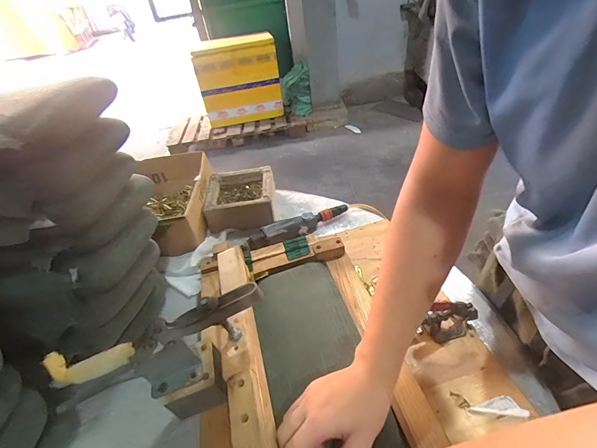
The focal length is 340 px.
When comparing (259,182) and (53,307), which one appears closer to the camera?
(53,307)

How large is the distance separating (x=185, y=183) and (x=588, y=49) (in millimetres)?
1013

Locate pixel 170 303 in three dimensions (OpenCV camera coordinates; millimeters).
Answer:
(-259, 161, 681)

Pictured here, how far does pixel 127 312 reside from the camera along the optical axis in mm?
567

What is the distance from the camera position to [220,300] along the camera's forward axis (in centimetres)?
38.9

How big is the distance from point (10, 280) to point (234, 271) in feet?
1.02

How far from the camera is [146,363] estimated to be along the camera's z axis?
0.41m

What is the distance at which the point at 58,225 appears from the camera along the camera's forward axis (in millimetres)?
445

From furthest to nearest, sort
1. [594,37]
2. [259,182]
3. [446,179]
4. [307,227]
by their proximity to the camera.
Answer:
[259,182] → [307,227] → [446,179] → [594,37]

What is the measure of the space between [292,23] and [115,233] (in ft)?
7.72

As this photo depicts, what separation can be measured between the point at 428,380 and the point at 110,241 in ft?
1.70

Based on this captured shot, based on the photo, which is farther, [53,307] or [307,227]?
[307,227]

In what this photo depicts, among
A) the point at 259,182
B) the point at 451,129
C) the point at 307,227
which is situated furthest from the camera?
the point at 259,182

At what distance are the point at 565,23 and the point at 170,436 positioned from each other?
62.4 centimetres

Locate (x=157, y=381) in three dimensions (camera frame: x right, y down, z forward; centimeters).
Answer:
(-18.5, 20.6, 43.9)

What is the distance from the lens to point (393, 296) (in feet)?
1.27

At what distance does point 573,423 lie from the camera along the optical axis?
0.23m

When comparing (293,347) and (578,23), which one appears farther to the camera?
(293,347)

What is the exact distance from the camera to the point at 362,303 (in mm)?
555

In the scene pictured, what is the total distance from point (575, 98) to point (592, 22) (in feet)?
0.15

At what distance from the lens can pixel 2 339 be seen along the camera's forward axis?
1.504 ft

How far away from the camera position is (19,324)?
46.5cm

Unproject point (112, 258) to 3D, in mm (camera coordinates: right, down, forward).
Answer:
(-286, 54, 517)
